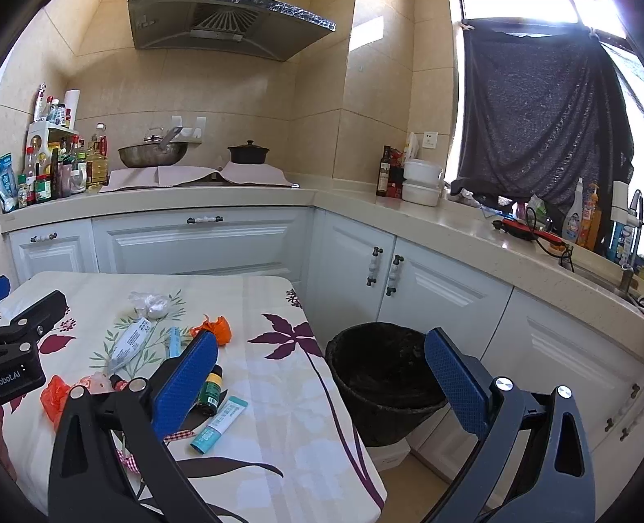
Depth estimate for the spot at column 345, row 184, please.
Around 41.6 inches.

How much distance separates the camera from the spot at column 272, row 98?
Looks like 46.3 inches.

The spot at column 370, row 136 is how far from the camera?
Maybe 41.1 inches.

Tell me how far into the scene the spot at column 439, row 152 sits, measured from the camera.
About 40.6 inches.

